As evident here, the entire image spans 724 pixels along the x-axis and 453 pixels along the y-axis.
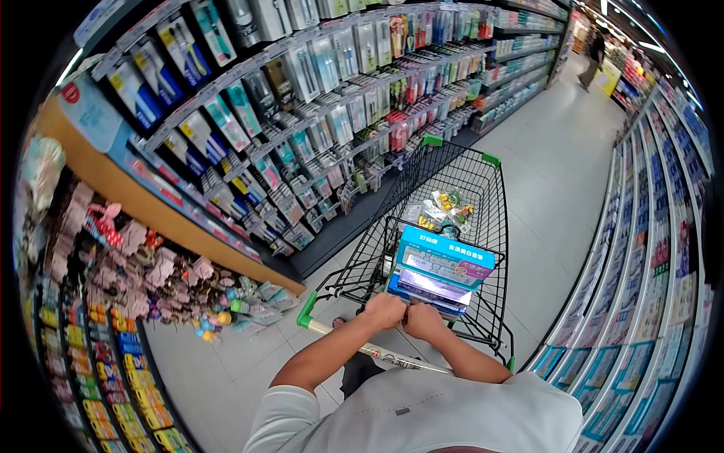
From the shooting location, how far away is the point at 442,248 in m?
0.482

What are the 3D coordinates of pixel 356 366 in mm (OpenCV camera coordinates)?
(-37, 484, 728)

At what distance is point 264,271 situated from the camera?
92.2 centimetres

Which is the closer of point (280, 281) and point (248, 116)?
point (248, 116)

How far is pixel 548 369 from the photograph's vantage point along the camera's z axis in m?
0.826

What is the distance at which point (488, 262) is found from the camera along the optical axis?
18.13 inches

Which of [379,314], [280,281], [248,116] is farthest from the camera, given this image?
[280,281]

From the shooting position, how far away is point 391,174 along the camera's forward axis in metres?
1.539

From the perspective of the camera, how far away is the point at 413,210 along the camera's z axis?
1062 millimetres

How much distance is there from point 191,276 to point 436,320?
740 mm

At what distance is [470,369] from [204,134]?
880mm

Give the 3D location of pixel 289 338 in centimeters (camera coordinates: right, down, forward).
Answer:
(-50.2, 68.9, 131.8)

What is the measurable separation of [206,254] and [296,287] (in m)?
0.631

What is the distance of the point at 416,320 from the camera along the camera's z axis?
0.480 metres

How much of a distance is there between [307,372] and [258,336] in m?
1.252

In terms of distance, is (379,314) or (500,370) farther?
(379,314)

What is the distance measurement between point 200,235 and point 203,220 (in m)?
0.052

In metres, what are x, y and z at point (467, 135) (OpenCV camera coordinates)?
(0.863, -0.821, 1.737)

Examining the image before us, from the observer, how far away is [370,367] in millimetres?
692

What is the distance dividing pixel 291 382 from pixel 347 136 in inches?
36.52

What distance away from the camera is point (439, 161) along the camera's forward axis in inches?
63.57

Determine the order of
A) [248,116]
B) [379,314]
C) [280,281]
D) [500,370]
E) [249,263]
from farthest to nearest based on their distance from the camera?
[280,281]
[249,263]
[248,116]
[379,314]
[500,370]

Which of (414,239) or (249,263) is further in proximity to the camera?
(249,263)
